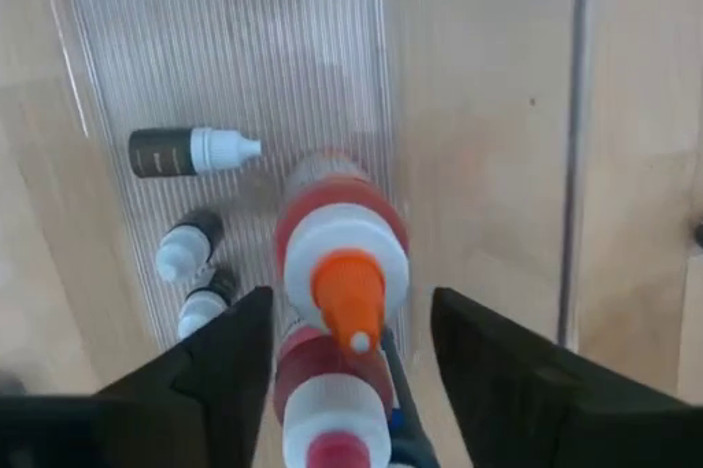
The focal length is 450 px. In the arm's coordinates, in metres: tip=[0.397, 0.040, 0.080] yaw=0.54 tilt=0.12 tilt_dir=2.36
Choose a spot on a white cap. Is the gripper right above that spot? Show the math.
White cap: pixel (222, 149)
Spot straight below the gripper: (339, 241)
Offset right in the picture ≈ -0.044 m
Offset up in the picture ≈ 0.039 m
Picture right, in the arm's axes = (cos(yaw), sin(yaw)) = (cos(0.54), sin(0.54)) = (0.858, 0.514)
Picture up, in the arm's axes = (-sin(yaw), cos(yaw)) = (-0.514, 0.858)
Move = offset right × picture right + offset up × picture up = -0.044 × (0.858, 0.514) + 0.039 × (-0.514, 0.858) = (-0.058, 0.011) m
Goal = tip + move = (0.397, 0.040) + (-0.058, 0.011) = (0.339, 0.051) m
Distance to move = √((-0.058)² + 0.011²) = 0.059 m
Lined up (within 0.02 m)? 0.059 ≥ 0.02, so no
